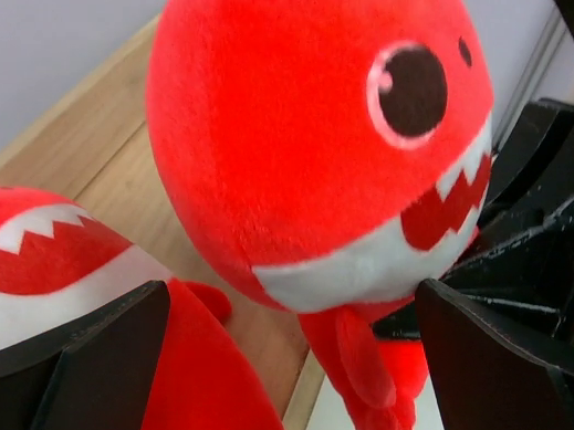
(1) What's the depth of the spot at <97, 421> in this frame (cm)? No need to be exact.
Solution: 9 centimeters.
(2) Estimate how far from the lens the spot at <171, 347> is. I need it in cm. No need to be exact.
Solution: 16 centimeters.
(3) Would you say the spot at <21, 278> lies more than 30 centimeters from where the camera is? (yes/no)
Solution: No.
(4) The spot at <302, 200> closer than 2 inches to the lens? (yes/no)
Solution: No.
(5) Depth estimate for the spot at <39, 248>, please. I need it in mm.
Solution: 156 millimeters.
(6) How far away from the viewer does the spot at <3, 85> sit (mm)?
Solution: 365 millimeters.
